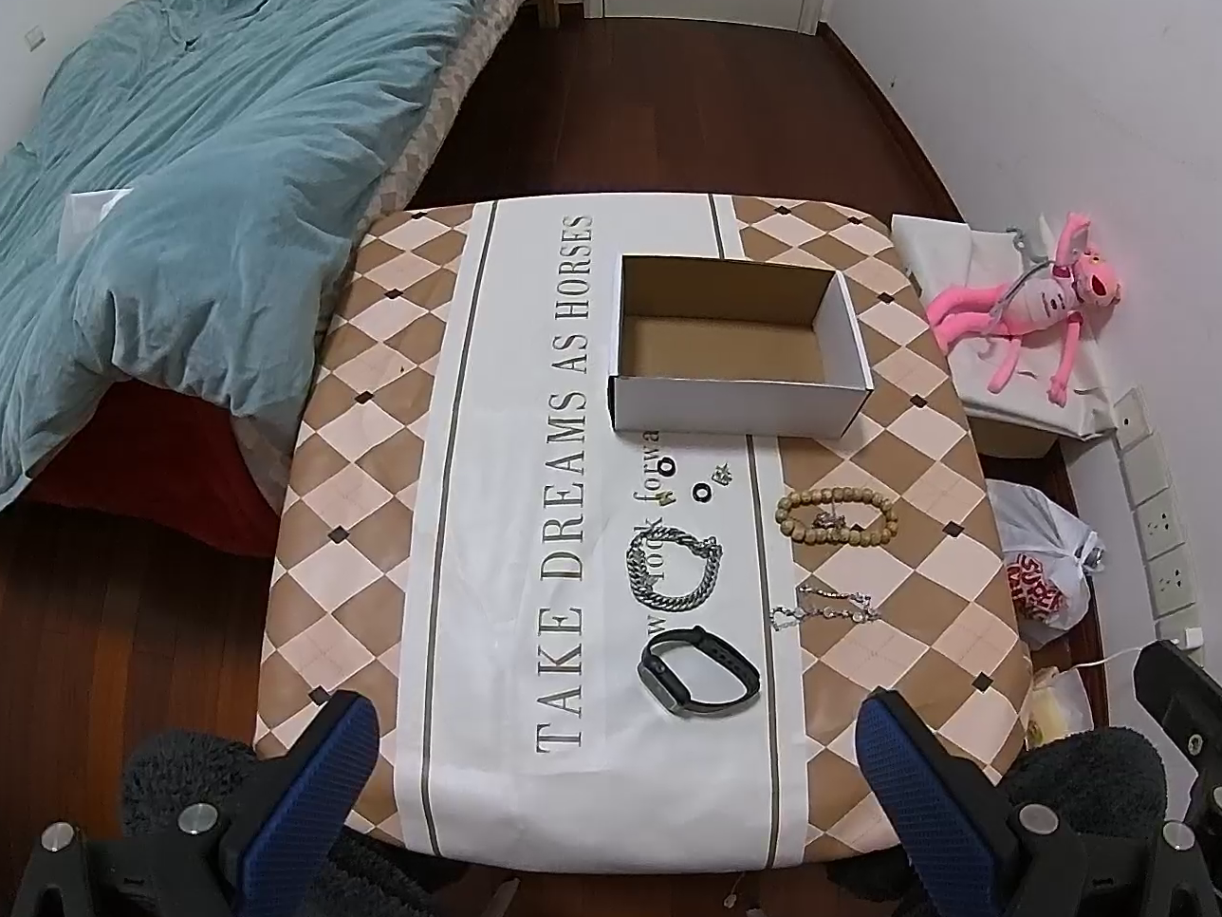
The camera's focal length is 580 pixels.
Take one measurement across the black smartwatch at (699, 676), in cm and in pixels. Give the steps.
True size: about 7.1 cm
Endpoints: (657, 634), (735, 712)
Size in the image = sqrt((735 - 657)^2 + (712 - 634)^2) = 110 px
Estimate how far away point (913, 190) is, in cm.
122.1
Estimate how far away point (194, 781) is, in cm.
28.4
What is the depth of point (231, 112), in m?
0.509
